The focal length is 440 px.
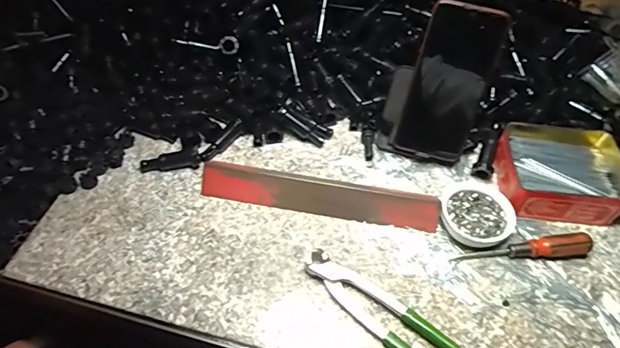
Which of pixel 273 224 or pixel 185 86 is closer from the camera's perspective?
pixel 273 224

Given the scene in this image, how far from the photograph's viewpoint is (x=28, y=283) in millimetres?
438

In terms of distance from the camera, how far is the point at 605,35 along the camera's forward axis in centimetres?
64.2

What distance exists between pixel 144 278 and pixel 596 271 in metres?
0.459

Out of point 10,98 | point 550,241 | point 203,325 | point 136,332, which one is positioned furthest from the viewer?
point 136,332

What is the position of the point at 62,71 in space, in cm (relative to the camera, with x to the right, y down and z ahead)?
(-33.1, -13.7, 58.9)

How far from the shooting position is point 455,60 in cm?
47.2

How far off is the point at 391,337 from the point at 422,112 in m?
0.714

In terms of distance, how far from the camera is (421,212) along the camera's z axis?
18.88 inches

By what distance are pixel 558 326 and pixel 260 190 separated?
1.070 ft

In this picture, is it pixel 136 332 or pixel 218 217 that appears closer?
pixel 218 217

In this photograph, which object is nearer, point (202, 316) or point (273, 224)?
point (202, 316)

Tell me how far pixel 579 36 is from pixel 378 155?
1.148ft

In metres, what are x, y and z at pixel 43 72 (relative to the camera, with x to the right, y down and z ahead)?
(-0.351, -0.133, 0.578)

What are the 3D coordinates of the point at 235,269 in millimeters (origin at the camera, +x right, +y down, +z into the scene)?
(-76, 96, 446)

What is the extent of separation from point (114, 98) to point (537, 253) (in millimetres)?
536

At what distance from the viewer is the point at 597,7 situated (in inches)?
26.22

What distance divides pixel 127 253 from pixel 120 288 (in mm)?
38

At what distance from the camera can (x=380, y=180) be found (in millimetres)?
521

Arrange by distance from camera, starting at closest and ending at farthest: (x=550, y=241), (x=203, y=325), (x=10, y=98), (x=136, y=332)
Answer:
(x=203, y=325) → (x=550, y=241) → (x=10, y=98) → (x=136, y=332)

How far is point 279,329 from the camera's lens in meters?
0.410

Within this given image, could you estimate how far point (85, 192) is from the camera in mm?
504

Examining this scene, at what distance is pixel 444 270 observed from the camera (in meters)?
0.451
